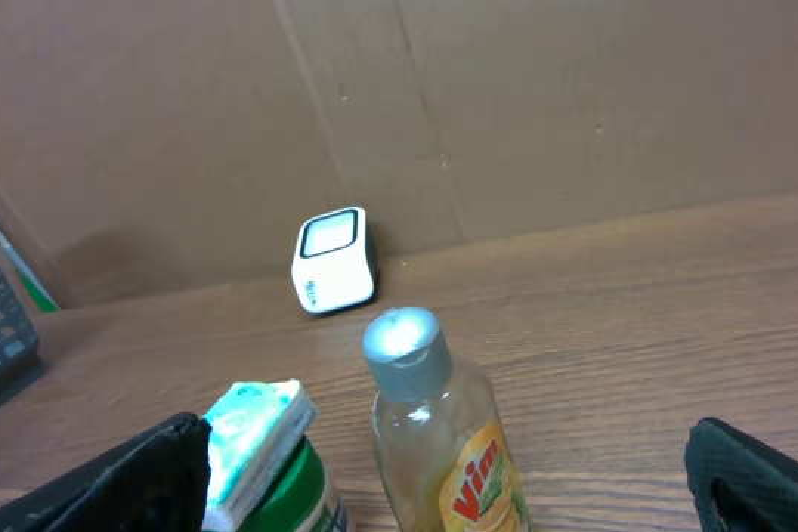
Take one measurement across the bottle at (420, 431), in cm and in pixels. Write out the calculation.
Actual size ≈ 5.1 cm
Endpoints: (374, 446), (495, 409)
Size in the image = √((495 − 374)² + (446 − 409)²) = 127 px
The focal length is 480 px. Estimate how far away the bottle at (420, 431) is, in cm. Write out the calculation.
Depth = focal length × actual size ÷ size in the image = 480 × 5.1 ÷ 127 = 19.3 cm
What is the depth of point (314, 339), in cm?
53.1
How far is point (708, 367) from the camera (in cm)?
34.3
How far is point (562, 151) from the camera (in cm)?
57.5
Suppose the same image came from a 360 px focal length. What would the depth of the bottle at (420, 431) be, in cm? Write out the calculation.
Depth = focal length × actual size ÷ size in the image = 360 × 5.1 ÷ 127 = 14.5 cm
